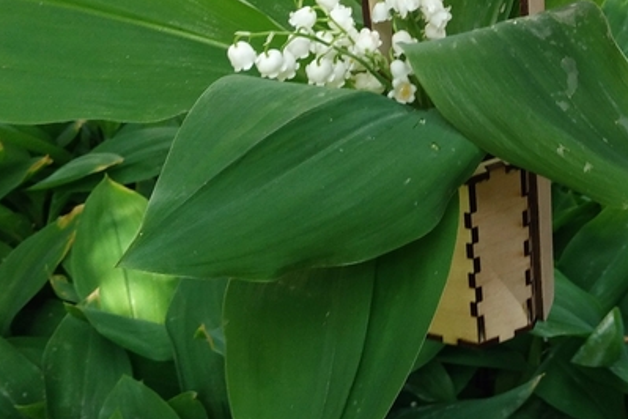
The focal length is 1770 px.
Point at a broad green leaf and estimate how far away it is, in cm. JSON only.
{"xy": [282, 175], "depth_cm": 52.0}
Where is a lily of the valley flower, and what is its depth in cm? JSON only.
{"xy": [340, 25], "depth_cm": 58.1}
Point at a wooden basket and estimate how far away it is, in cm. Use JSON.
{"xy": [496, 189], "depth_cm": 58.4}
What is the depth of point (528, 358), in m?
0.794
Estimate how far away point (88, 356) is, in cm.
76.0
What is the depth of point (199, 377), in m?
0.753
